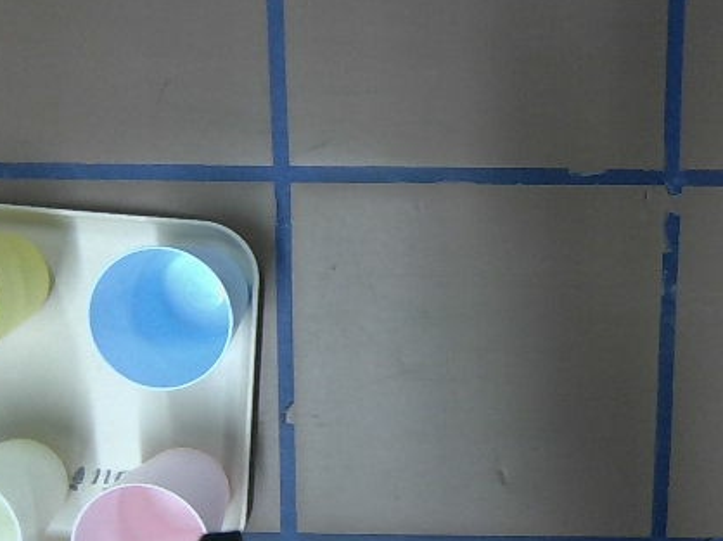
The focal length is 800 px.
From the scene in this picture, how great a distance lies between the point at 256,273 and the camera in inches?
19.57

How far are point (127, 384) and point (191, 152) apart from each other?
0.499 feet

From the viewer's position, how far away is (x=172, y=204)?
0.506 meters

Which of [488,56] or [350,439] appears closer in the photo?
[488,56]

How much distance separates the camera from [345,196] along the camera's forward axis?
0.497 metres

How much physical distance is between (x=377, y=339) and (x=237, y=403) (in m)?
0.098

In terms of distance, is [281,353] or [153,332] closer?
[153,332]

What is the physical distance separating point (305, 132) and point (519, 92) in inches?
5.23

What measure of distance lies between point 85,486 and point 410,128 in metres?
0.310

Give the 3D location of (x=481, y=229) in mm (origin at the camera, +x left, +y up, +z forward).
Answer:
(-75, 26, 494)

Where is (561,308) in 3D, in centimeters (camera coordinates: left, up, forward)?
(-12.6, -2.4, 49.7)

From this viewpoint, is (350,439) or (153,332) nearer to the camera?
(153,332)

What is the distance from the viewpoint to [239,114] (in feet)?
1.623

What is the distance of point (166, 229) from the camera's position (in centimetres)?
50.5

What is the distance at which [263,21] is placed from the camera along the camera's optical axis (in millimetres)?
486

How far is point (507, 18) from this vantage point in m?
0.474

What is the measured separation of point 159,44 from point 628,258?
0.315m

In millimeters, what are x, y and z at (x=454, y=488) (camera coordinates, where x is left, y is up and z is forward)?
(-60, -141, 520)

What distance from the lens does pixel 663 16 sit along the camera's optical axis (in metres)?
0.466

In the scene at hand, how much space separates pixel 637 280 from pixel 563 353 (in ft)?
0.214

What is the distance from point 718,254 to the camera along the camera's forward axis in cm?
48.4
